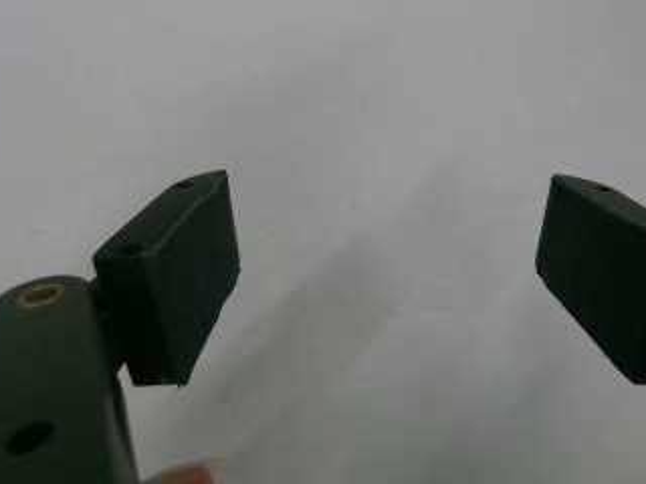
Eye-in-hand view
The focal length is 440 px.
**Which is farther out, point (176,376) or point (340,119)?**
Point (340,119)

**How much distance separates the camera from point (390,210)?**
145 mm

**In three-dimensional space, how far apart are point (315,281) and point (479,236)?**
55 mm

**What depth does the camera see point (251,321) at?**
135 mm

**depth from camera for point (644,388)**
121 mm

**How far back from the lens is point (315,281)?**
138 mm

**Find the depth of point (479,236).**
140 mm

